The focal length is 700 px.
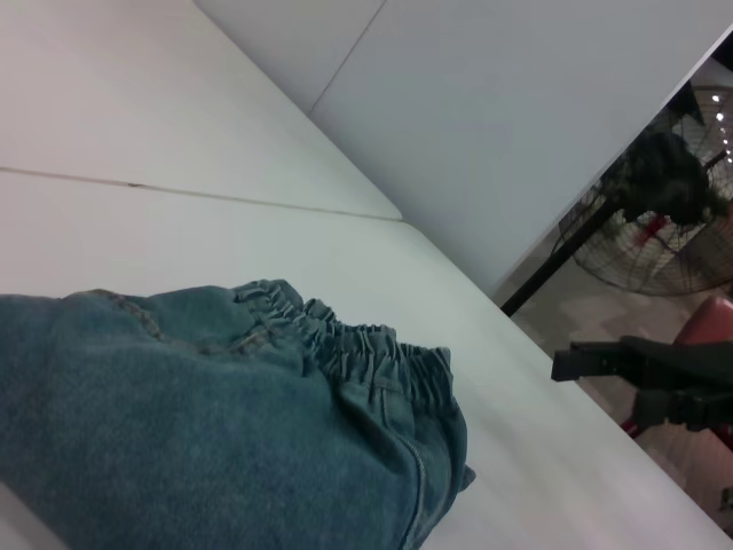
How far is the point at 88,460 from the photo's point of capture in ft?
0.872

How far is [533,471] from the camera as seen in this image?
1.823ft

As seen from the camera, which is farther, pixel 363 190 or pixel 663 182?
pixel 663 182

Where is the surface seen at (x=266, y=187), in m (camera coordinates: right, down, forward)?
(-0.088, -0.087, 0.668)

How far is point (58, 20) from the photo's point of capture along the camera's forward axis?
661 mm

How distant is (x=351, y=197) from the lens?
0.820 metres

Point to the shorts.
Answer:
(206, 423)

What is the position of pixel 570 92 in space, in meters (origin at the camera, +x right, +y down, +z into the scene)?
(0.256, -0.224, 0.847)

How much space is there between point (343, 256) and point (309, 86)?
0.440m

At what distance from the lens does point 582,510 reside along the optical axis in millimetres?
557

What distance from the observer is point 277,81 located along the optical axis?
103.3 cm

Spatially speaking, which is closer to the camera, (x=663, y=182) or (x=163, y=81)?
(x=163, y=81)

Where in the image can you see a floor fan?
(665, 217)

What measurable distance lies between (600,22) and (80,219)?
65.7 centimetres

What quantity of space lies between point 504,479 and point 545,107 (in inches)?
20.27

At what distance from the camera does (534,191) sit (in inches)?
34.66

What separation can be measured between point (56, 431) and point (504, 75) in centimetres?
75.0

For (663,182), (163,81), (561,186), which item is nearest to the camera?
(163,81)

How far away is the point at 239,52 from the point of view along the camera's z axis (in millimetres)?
1029
